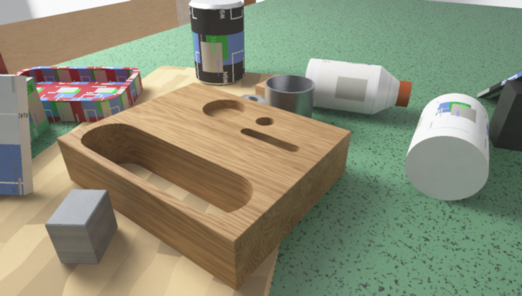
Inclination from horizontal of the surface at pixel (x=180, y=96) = 0°
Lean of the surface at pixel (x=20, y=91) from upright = 0°
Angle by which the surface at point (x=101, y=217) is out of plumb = 0°
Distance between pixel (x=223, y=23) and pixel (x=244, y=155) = 255 millimeters
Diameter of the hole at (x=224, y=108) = 42 millimeters
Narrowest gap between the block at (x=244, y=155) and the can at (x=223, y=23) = 94 millimeters
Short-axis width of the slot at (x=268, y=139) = 11 millimeters
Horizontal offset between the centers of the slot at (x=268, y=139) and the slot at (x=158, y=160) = 90 millimeters
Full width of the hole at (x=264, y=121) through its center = 17 millimeters
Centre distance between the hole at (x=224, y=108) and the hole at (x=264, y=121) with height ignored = 48 millimeters
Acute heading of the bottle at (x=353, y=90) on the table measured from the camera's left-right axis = 18°
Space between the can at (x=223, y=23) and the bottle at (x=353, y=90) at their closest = 108 millimeters
